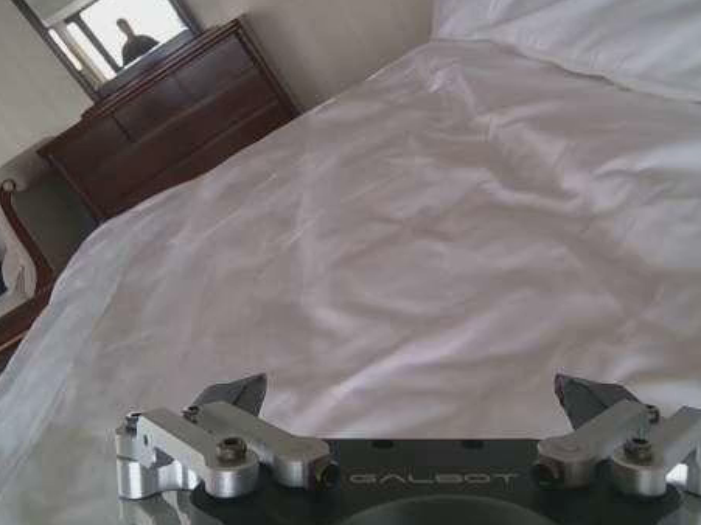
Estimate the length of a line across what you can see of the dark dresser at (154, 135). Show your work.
Physical size ≈ 112.2 cm
Edge pixels: (73, 188), (266, 64)
Size in the image = sqrt((266 - 73)^2 + (188 - 64)^2) = 229 px
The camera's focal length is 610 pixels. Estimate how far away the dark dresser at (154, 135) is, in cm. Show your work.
Depth = focal length * physical size / size in the image = 610 * 112.2 / 229 = 298.9 cm
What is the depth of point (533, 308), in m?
0.487
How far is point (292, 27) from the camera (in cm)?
325.7
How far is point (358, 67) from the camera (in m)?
3.385
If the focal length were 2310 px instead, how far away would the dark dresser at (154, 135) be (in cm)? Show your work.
Depth = focal length * physical size / size in the image = 2310 * 112.2 / 229 = 1131.8 cm
